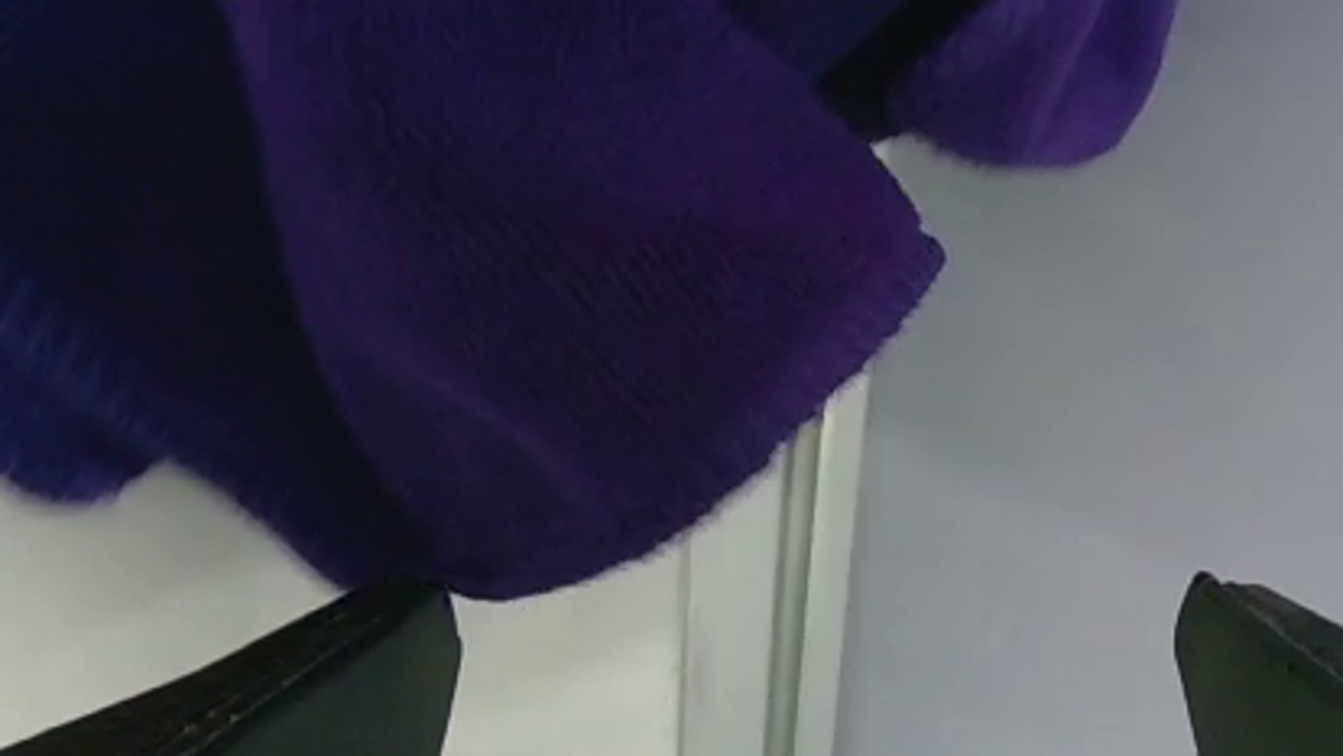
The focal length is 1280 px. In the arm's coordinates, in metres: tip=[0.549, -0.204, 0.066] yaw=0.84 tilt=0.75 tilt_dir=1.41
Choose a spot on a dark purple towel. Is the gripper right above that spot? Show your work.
Dark purple towel: pixel (358, 134)
Spot straight below the gripper: (583, 424)
Offset right in the image ≈ -0.038 m
Offset up in the image ≈ 0.057 m
Image right, in the arm's axes = (cos(yaw), sin(yaw)) = (cos(0.84), sin(0.84)) = (0.667, 0.745)
Image up, in the arm's axes = (-sin(yaw), cos(yaw)) = (-0.745, 0.667)
Move = offset right · image right + offset up · image up = -0.038 · (0.667, 0.745) + 0.057 · (-0.745, 0.667) = (-0.068, 0.010) m
Target = tip + move = (0.549, -0.204) + (-0.068, 0.010) = (0.481, -0.194) m
Distance to move = √((-0.068)² + 0.010²) = 0.069 m
Lined up (within 0.02 m)? 0.069 ≥ 0.02, so no
